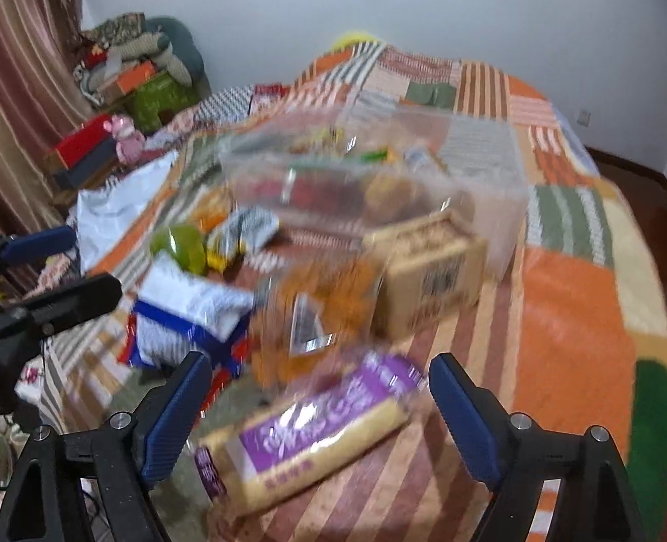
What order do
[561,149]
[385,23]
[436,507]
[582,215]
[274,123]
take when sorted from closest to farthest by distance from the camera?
[436,507] → [582,215] → [274,123] → [561,149] → [385,23]

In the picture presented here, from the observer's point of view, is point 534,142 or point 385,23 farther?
point 385,23

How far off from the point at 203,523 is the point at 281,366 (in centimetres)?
9.7

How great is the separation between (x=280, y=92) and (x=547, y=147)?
0.852 metres

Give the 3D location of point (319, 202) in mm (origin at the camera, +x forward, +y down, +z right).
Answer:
(242, -54, -11)

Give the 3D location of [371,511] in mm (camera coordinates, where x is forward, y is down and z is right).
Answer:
(111, 110, 19)

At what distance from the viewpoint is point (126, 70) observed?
1074 mm

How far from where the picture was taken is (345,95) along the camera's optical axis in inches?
20.73

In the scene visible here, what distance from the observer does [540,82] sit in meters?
1.107

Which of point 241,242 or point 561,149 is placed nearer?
point 241,242

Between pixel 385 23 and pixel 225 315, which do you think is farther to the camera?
pixel 385 23

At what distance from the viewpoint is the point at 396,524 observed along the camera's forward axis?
4.12 inches

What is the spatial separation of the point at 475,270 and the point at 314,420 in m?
0.128

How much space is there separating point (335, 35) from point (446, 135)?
1.370m

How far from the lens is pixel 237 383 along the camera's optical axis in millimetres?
164

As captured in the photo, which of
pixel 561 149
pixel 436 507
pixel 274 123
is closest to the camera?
pixel 436 507

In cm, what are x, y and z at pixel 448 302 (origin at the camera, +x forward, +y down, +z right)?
(18.4, 1.9, 7.1)

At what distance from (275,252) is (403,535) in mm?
222

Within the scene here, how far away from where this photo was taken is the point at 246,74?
1.436 meters

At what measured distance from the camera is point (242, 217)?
252mm

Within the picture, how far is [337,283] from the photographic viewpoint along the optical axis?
14.6 centimetres

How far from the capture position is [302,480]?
11.1cm
